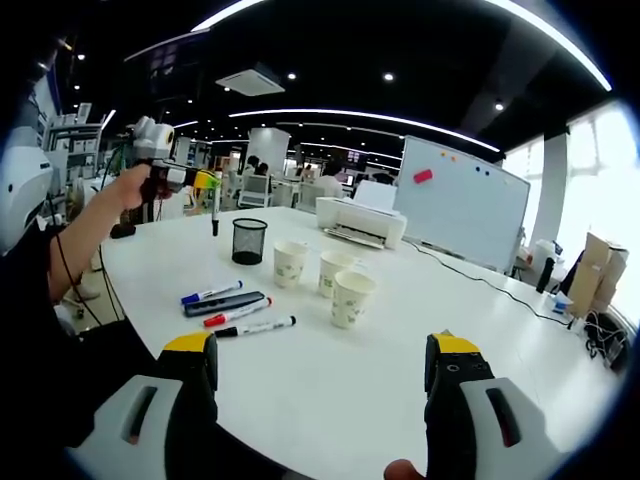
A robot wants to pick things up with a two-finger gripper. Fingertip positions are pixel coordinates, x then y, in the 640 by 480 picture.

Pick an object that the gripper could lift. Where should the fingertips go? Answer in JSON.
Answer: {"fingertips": [[326, 289], [375, 303]]}

